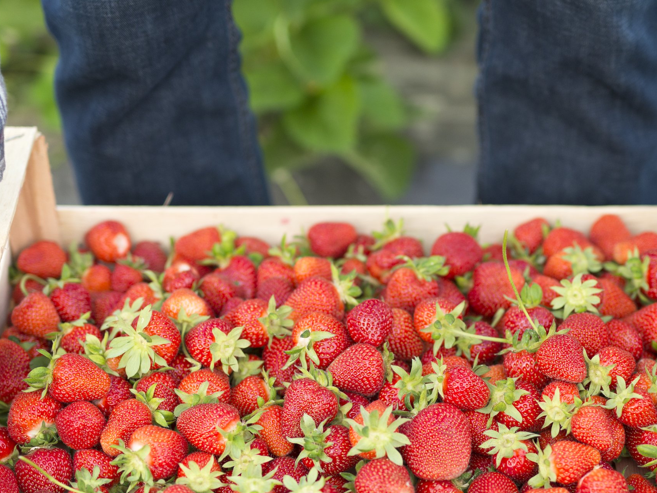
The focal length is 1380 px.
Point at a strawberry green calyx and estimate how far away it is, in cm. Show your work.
Location: (135, 344)
Edges: (132, 377), (139, 300)
Apparent span = √((139 − 132)² + (377 − 300)²) = 77 px
True span ≈ 4.6 cm
Depth = focal length × true span / apparent span = 1380 × 4.6 / 77 = 82.4 cm
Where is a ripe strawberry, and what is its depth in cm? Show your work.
Location: (437, 442)
Edges: (432, 478), (444, 403)
Apparent span = √((444 − 432)² + (478 − 403)²) = 76 px
True span ≈ 4.3 cm
Depth = focal length × true span / apparent span = 1380 × 4.3 / 76 = 78.1 cm
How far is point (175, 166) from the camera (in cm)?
109.2
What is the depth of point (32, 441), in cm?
81.4
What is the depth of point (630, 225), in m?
0.977
